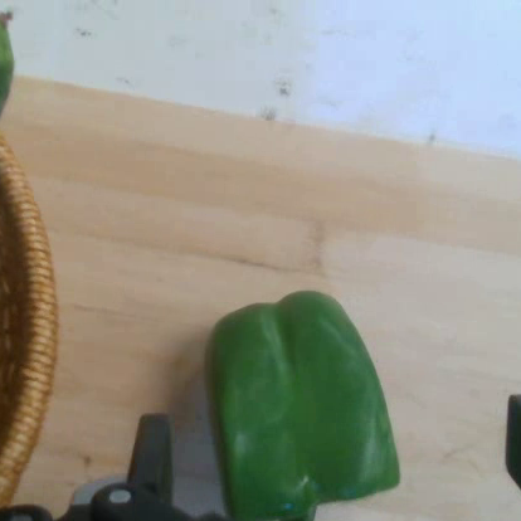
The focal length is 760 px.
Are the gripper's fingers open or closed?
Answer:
Open
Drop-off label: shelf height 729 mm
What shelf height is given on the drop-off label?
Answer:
729 mm
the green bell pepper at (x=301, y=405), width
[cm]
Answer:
About 5.7 centimeters, judging by the image.
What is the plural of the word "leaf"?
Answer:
Leaves
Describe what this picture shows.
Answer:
A green bell pepper sits on a light wooden surface near black gripper fingers, with part of a woven basket at the left and a marked white surface at the top.
